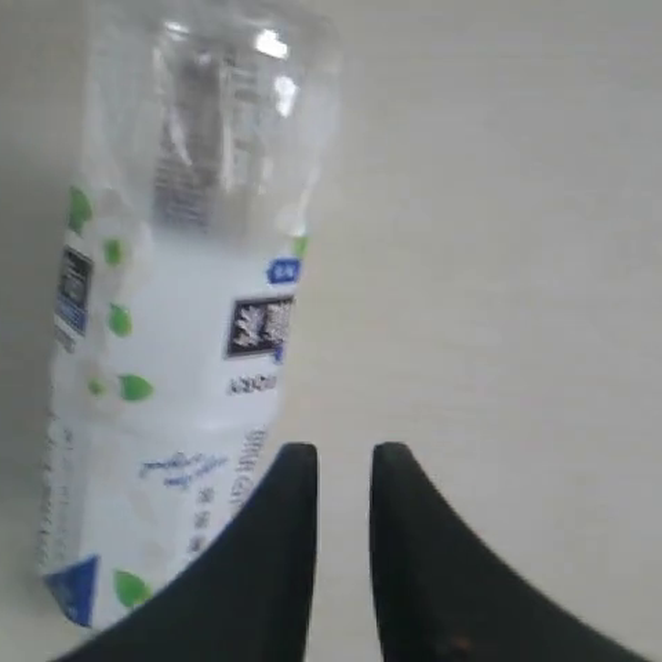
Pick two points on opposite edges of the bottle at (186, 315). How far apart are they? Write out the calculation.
True span ≈ 6.0 cm
Endpoints: (56, 302), (289, 327)
Apparent span = √((289 - 56)² + (327 - 302)²) = 234 px
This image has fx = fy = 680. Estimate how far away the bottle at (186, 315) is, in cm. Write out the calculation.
Distance from the camera = focal length · true span / apparent span = 680 · 6.0 / 234 = 17.4 cm
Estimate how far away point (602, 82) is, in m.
0.208
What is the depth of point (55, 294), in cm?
22.8
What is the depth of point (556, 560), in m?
0.250
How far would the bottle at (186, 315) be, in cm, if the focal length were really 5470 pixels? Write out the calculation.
Distance from the camera = focal length · true span / apparent span = 5470 · 6.0 / 234 = 140.3 cm
